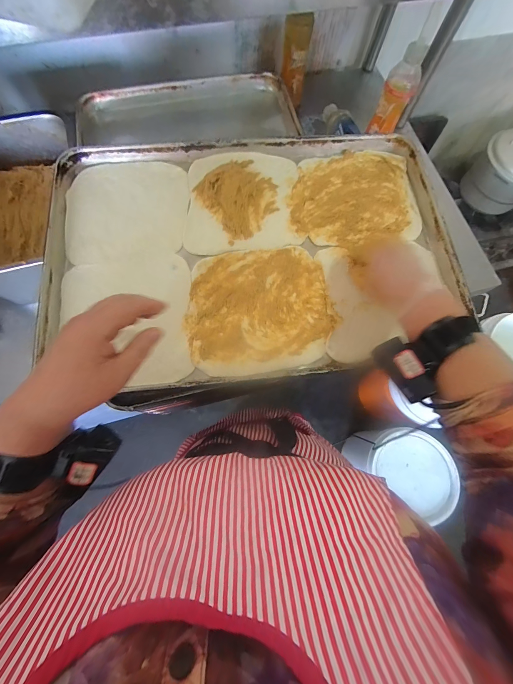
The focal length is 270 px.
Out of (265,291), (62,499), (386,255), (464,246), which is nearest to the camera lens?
(62,499)

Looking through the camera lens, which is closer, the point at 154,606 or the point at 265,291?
the point at 154,606

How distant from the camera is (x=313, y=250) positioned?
0.424 m

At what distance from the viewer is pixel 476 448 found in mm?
247

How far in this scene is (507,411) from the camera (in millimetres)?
225

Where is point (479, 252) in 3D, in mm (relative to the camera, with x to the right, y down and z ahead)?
(545, -218, 651)

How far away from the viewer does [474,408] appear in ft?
0.789

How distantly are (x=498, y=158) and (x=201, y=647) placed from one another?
1587mm

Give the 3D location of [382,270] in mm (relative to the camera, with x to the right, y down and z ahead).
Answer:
(159, -89, 336)

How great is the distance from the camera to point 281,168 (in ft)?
1.529

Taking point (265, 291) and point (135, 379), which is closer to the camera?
point (135, 379)

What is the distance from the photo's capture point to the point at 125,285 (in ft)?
1.273

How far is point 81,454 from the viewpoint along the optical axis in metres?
0.242

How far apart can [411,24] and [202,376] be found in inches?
48.04

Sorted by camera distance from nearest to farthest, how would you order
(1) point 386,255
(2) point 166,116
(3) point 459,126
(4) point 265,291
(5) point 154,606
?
1. (5) point 154,606
2. (1) point 386,255
3. (4) point 265,291
4. (2) point 166,116
5. (3) point 459,126

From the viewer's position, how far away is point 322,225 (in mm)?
437

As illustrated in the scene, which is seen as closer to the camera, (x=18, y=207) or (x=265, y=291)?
(x=265, y=291)

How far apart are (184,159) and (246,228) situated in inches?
6.99

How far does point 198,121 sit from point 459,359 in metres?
0.652

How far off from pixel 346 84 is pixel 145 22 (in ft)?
2.145

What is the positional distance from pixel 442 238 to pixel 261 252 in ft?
0.943

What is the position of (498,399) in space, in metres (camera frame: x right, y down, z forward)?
(0.209, 0.049, 0.230)

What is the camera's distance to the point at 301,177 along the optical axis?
0.463 metres
